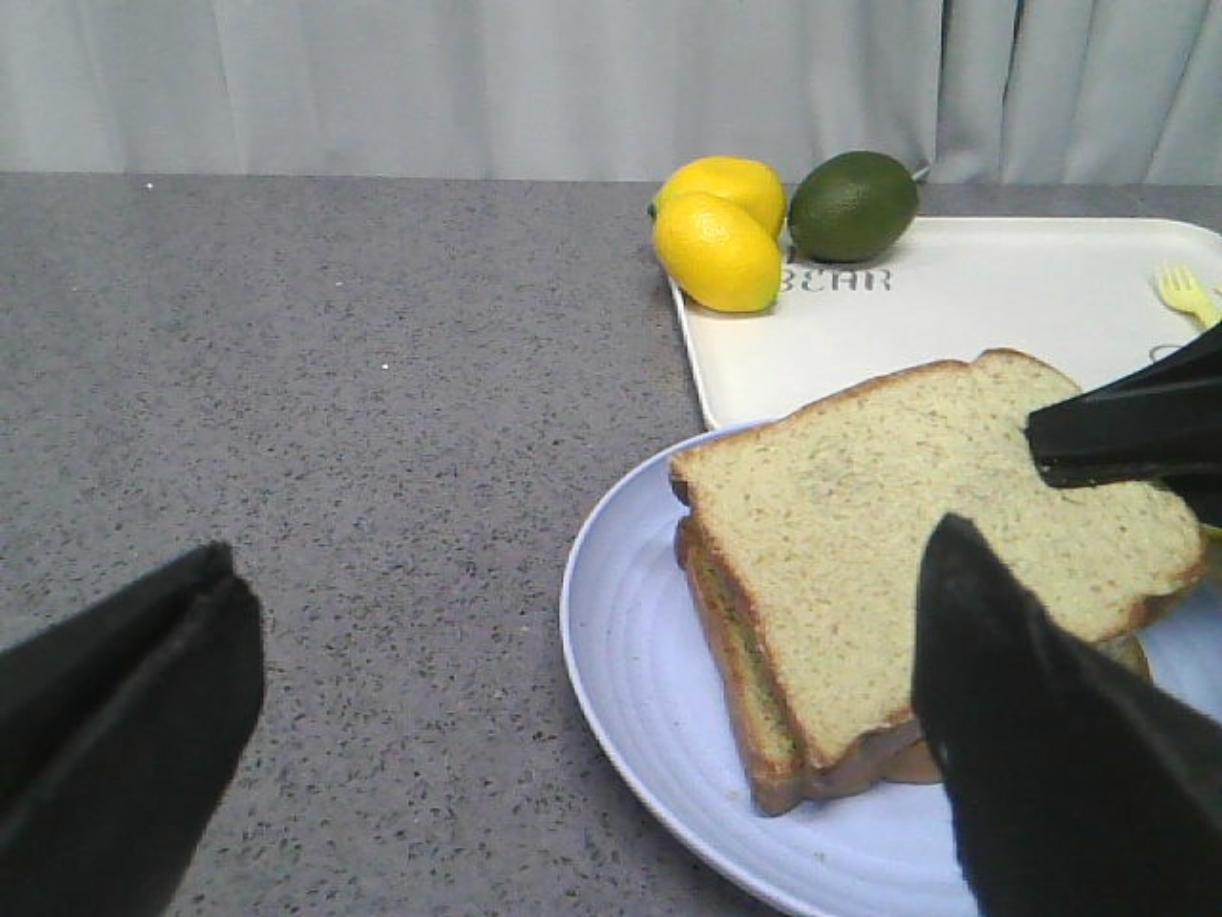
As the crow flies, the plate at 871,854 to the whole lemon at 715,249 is 33 cm.
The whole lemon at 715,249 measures 5 cm across.
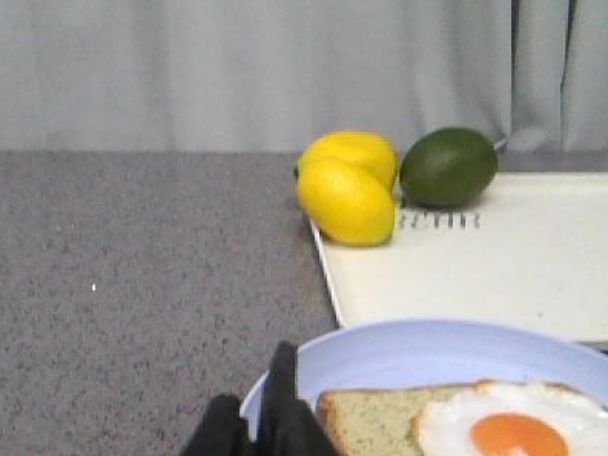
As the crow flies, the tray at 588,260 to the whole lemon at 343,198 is 19 cm.
